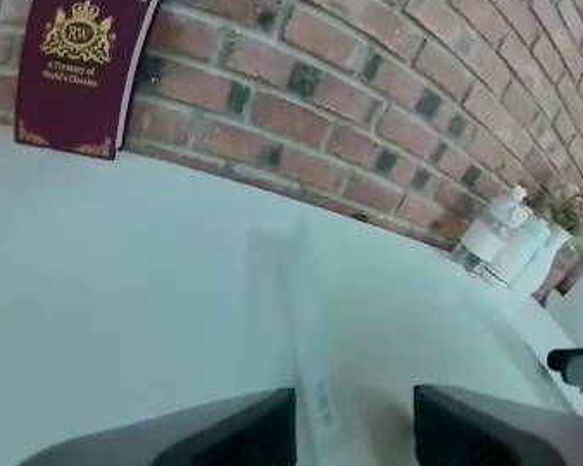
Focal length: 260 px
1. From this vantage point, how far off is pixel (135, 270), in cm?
20.2 centimeters
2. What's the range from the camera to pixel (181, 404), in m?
0.133 meters
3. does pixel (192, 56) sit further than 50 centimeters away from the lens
no
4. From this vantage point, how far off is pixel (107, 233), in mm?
219 millimeters
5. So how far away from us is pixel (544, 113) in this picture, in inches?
14.1 inches
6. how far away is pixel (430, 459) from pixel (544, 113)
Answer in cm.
64.3 centimeters
